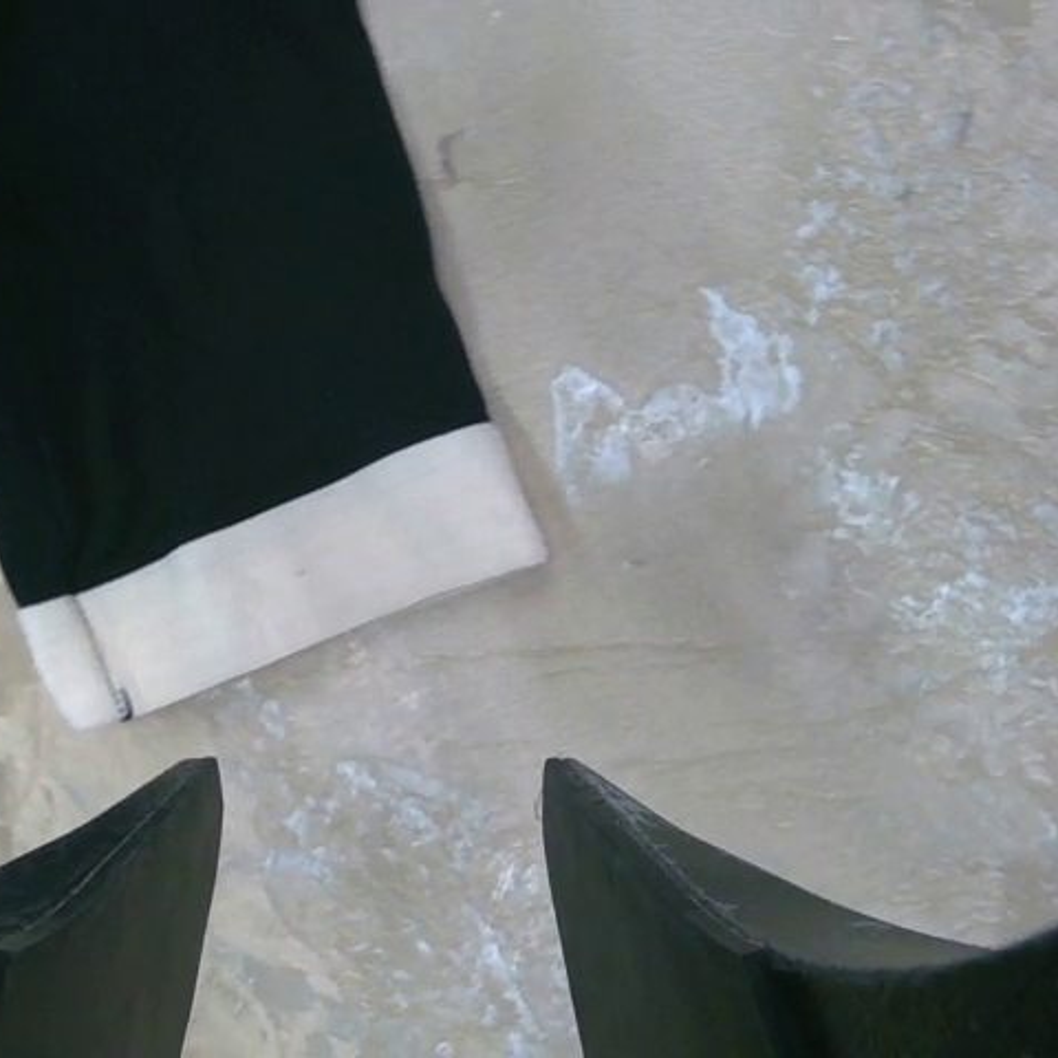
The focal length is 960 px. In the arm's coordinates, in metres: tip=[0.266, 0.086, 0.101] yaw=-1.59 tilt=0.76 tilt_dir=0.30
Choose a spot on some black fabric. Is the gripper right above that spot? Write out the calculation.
Black fabric: at (162, 241)
Spot straight below the gripper: (487, 676)
Gap right in the image ≈ -0.085 m
Gap up in the image ≈ 0.114 m
Image right, in the arm's axes = (cos(yaw), sin(yaw)) = (cos(-1.59), sin(-1.59)) = (-0.019, -1.000)
Image up, in the arm's axes = (-sin(yaw), cos(yaw)) = (1.000, -0.019)
Move = gap right × image right + gap up × image up = -0.085 × (-0.019, -1.000) + 0.114 × (1.000, -0.019) = (0.116, 0.083) m
Target = tip + move = (0.266, 0.086) + (0.116, 0.083) = (0.382, 0.169) m
Distance to move = √(0.116² + 0.083²) = 0.143 m
Lined up (within 0.02 m)? 0.143 ≥ 0.02, so no
